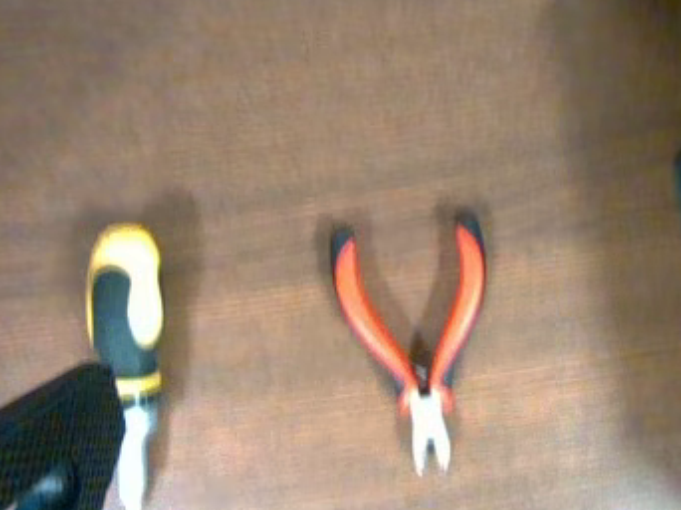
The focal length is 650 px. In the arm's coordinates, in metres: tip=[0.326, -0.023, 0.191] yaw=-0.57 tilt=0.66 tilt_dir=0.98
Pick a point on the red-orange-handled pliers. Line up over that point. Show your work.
Red-orange-handled pliers: at (425, 397)
Spot straight below the gripper: (420, 330)
Error right in the picture ≈ 0.002 m
Error up in the picture ≈ -0.027 m
Picture right, in the arm's axes = (cos(yaw), sin(yaw)) = (cos(-0.57), sin(-0.57)) = (0.842, -0.540)
Picture up, in the arm's axes = (-sin(yaw), cos(yaw)) = (0.540, 0.842)
Move = error right · picture right + error up · picture up = 0.002 · (0.842, -0.540) + (-0.027) · (0.540, 0.842) = (-0.013, -0.024) m
Target = tip + move = (0.326, -0.023) + (-0.013, -0.024) = (0.313, -0.047) m
Distance to move = √((-0.013)² + (-0.024)²) = 0.027 m
Lined up before the move (within 0.02 m)? 0.027 ≥ 0.02, so no
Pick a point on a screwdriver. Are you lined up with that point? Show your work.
Screwdriver: at (124, 295)
Spot straight below the gripper: (420, 330)
Error right in the picture ≈ -0.120 m
Error up in the picture ≈ 0.013 m
Picture right, in the arm's axes = (cos(yaw), sin(yaw)) = (cos(-0.57), sin(-0.57)) = (0.842, -0.540)
Picture up, in the arm's axes = (-sin(yaw), cos(yaw)) = (0.540, 0.842)
Move = error right · picture right + error up · picture up = -0.120 · (0.842, -0.540) + 0.013 · (0.540, 0.842) = (-0.094, 0.076) m
Target = tip + move = (0.326, -0.023) + (-0.094, 0.076) = (0.232, 0.053) m
Distance to move = √((-0.094)² + 0.076²) = 0.121 m
Lined up (within 0.02 m)? 0.121 ≥ 0.02, so no
